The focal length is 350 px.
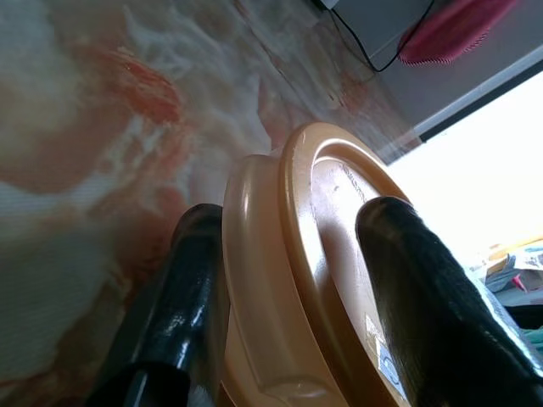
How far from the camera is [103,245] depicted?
11.1 centimetres

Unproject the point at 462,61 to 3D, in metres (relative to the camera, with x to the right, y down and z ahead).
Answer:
(0.406, -0.303, 0.747)

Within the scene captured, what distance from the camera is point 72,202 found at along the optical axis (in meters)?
0.111

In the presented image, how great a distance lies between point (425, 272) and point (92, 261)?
0.310 ft

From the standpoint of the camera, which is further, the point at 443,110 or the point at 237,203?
the point at 443,110

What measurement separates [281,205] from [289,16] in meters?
0.420

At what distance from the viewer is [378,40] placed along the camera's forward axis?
2.606 feet

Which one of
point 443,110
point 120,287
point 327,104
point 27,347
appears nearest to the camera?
point 27,347

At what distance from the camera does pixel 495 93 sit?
0.774 meters

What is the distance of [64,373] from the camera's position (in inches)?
3.38

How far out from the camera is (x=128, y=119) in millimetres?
149

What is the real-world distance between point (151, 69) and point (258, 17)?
0.682 feet

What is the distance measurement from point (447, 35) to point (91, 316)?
848 mm

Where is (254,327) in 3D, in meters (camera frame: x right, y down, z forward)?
(-0.005, 0.029, 0.079)

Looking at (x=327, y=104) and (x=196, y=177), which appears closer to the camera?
(x=196, y=177)

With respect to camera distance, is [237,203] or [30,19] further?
[30,19]

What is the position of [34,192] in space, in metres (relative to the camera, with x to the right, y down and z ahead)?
(-0.074, -0.003, 0.103)

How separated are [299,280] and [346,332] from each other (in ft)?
0.049

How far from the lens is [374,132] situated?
18.79 inches

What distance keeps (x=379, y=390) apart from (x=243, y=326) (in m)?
0.032

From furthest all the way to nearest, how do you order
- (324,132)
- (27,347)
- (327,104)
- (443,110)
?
(443,110) > (327,104) > (324,132) > (27,347)

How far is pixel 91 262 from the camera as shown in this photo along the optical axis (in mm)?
105

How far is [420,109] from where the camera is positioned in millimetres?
810
